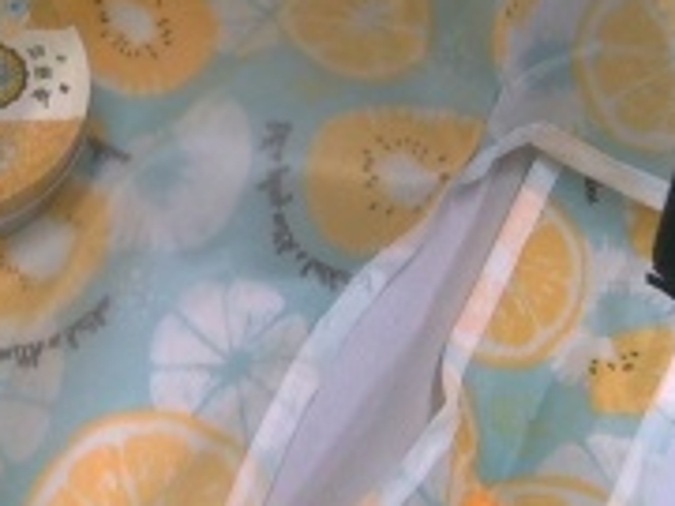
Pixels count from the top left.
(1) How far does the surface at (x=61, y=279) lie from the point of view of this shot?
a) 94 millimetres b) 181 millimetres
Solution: b
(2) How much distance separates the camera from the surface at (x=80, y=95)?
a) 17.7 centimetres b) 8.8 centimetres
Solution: a
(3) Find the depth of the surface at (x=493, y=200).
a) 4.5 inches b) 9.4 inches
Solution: b
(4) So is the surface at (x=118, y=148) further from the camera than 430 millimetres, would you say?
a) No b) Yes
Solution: a
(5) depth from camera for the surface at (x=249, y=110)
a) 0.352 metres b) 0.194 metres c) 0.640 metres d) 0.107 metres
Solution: b
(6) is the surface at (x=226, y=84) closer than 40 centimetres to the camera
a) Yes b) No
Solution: a
